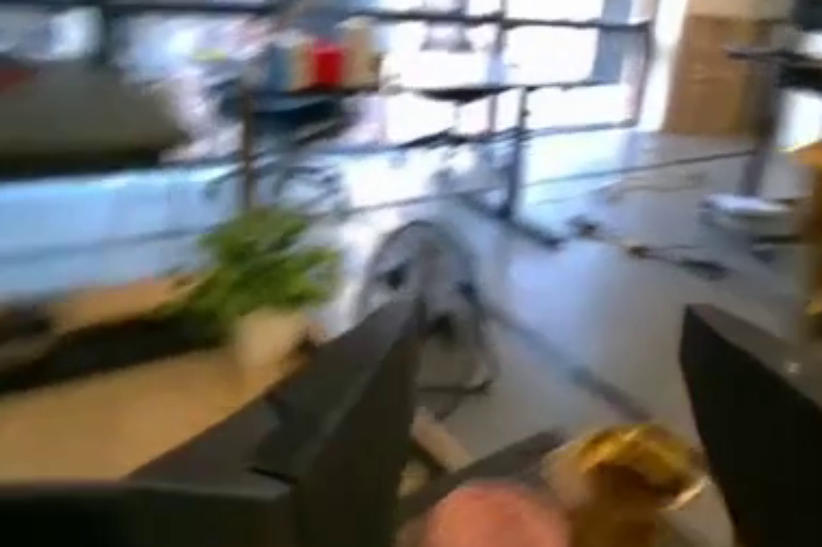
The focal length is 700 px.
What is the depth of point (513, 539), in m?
0.309
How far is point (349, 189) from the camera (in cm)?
369.8
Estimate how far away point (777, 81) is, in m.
3.489
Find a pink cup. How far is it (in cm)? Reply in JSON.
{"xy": [487, 545], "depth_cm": 30.4}
